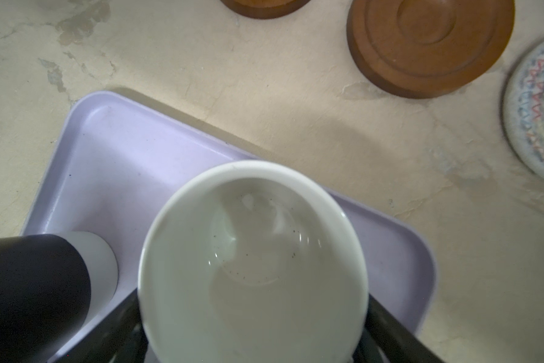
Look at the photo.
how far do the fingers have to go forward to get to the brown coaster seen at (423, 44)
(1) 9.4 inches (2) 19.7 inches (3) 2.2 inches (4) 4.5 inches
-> 4
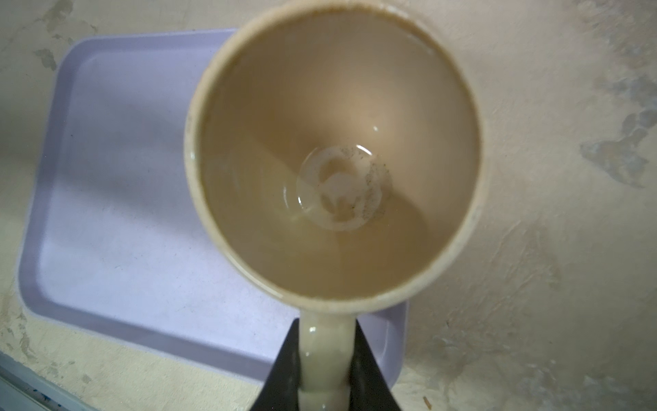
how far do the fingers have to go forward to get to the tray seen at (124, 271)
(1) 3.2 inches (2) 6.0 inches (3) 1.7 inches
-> 1
